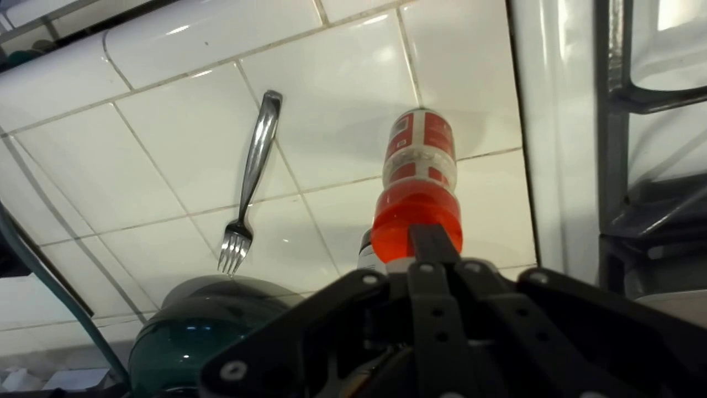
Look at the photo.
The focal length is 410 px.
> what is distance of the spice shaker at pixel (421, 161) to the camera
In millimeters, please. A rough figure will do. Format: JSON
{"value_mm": 220}
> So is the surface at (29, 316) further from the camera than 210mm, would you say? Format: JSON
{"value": true}
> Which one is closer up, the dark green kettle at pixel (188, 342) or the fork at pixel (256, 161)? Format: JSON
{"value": "fork"}
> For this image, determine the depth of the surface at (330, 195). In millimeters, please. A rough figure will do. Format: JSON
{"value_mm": 325}
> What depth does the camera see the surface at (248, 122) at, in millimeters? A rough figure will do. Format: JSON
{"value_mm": 299}
